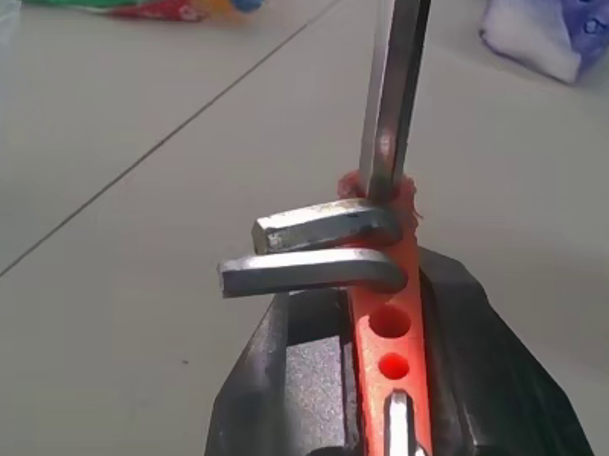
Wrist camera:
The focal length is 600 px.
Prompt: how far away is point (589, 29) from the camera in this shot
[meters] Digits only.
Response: 0.52

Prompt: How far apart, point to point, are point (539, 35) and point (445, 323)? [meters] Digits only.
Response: 0.48

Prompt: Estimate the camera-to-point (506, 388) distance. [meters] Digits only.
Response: 0.06

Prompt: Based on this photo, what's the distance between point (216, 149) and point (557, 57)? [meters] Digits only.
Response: 0.30

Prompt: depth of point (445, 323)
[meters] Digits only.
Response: 0.07

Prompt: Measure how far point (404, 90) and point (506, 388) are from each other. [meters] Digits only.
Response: 0.04

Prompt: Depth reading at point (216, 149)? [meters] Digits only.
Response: 0.35

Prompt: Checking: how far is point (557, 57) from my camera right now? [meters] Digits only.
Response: 0.48

